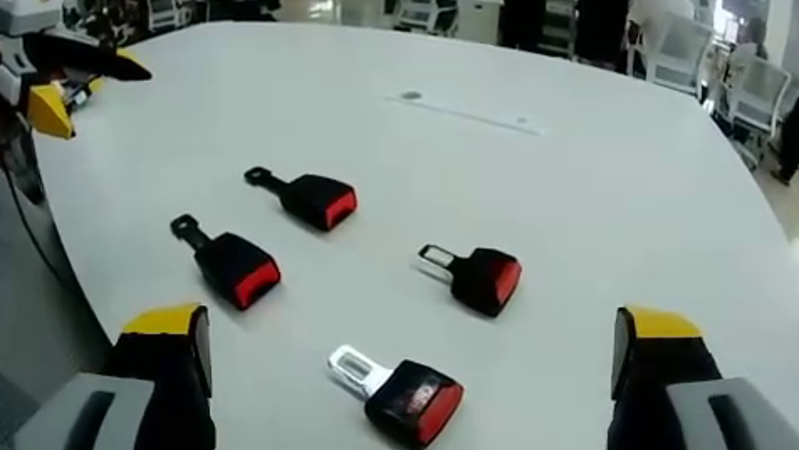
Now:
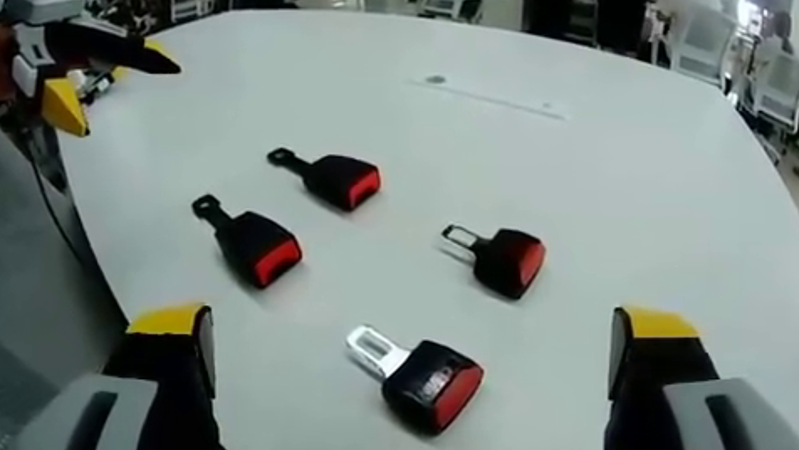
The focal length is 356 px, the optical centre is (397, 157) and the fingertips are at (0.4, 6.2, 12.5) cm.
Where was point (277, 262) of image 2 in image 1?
[257, 284]
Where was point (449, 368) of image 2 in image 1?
[429, 387]
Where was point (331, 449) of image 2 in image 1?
out of view
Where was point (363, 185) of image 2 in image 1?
[339, 205]
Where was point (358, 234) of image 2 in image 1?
[336, 254]
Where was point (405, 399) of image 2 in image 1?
[387, 417]
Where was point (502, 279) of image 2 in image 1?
[479, 298]
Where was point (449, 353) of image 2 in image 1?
[429, 372]
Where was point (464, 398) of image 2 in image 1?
[445, 416]
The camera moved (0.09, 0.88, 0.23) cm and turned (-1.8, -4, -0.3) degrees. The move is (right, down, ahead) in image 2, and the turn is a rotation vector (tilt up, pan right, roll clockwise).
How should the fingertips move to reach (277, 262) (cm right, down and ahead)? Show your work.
In image 1: (257, 284)
Lens distortion: too large to triangulate
Depth ~ 27.3 cm
Right of the camera ~ -9.9 cm
Down from the camera ~ 8.6 cm
Offset = (right, down, depth) - fingertips = (-9.9, 8.6, 27.3) - (0.4, 6.2, 12.5) = (-10.3, 2.4, 14.8) cm
Would the fingertips close on that exact spot? no
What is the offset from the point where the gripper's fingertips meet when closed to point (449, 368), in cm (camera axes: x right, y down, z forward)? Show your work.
In image 1: (429, 387)
Lens distortion: too large to triangulate
Depth ~ 18.7 cm
Right of the camera ~ 3.1 cm
Down from the camera ~ 12.8 cm
Offset = (right, down, depth) - fingertips = (3.1, 12.8, 18.7) - (0.4, 6.2, 12.5) = (2.7, 6.6, 6.2) cm
Would the fingertips close on that exact spot? no
